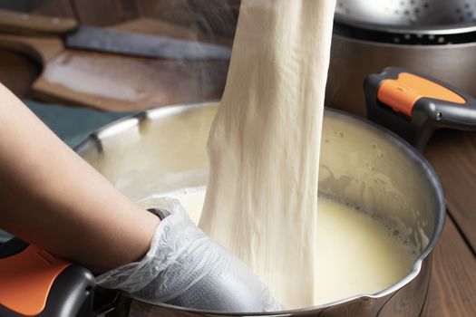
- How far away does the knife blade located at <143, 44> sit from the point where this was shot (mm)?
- 1131 mm.
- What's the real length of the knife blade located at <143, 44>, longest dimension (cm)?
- 18.0 cm.
